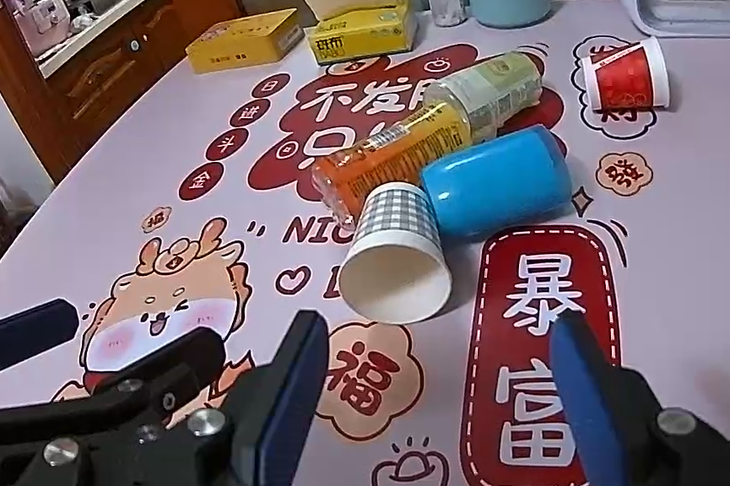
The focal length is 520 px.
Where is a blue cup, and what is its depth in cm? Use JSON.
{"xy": [500, 182], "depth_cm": 36.6}
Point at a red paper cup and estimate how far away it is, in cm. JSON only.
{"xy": [627, 76], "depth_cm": 44.9}
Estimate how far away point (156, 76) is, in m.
1.656
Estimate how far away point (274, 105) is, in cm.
63.3
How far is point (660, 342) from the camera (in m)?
0.297
